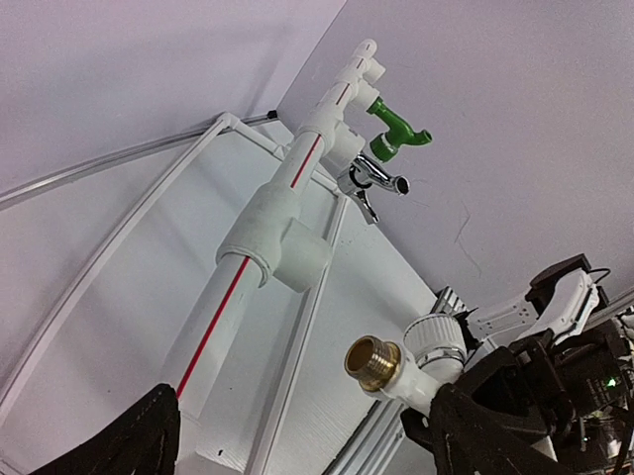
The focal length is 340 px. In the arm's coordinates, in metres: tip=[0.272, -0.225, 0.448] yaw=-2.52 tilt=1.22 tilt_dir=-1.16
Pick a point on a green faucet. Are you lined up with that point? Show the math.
Green faucet: at (396, 128)
Where the gripper would land if lowered straight down: (154, 444)
Error right in the image ≈ 0.169 m
Error up in the image ≈ 0.373 m
Image right, in the arm's axes = (cos(yaw), sin(yaw)) = (cos(-2.52), sin(-2.52)) = (-0.813, -0.582)
Image up, in the arm's axes = (-sin(yaw), cos(yaw)) = (0.582, -0.813)
Move = error right × image right + error up × image up = 0.169 × (-0.813, -0.582) + 0.373 × (0.582, -0.813) = (0.080, -0.402) m
New position = tip + move = (0.272, -0.225) + (0.080, -0.402) = (0.352, -0.627) m
Distance to move = √(0.080² + (-0.402)²) = 0.410 m
Lined up (within 0.02 m)? 0.410 ≥ 0.02, so no
